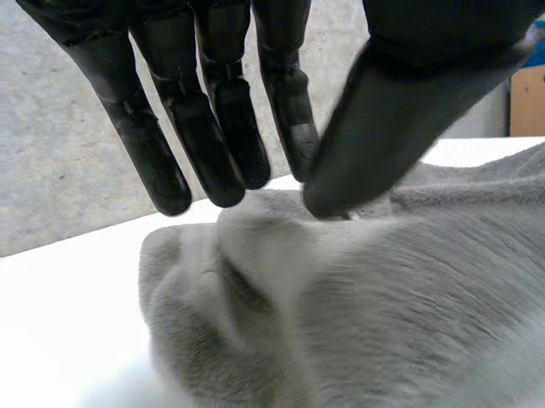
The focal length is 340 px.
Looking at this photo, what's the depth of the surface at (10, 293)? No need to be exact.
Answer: About 15 in.
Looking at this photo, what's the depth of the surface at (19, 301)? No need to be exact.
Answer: About 14 in.
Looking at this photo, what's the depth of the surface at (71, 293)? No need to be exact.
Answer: About 14 in.
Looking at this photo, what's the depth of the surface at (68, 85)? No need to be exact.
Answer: About 20 in.
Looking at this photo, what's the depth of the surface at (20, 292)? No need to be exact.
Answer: About 15 in.
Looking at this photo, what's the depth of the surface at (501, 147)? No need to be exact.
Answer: About 26 in.
